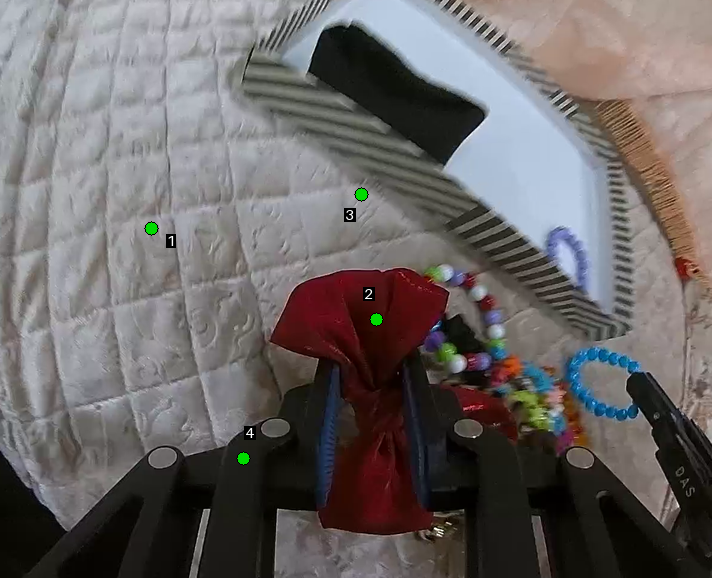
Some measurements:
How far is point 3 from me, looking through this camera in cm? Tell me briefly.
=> Maybe 20.0 centimetres.
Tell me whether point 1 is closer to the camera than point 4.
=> no
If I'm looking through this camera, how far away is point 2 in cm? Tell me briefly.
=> 11.7 centimetres or so.
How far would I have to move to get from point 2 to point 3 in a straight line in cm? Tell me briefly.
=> Roughly 10.3 centimetres.
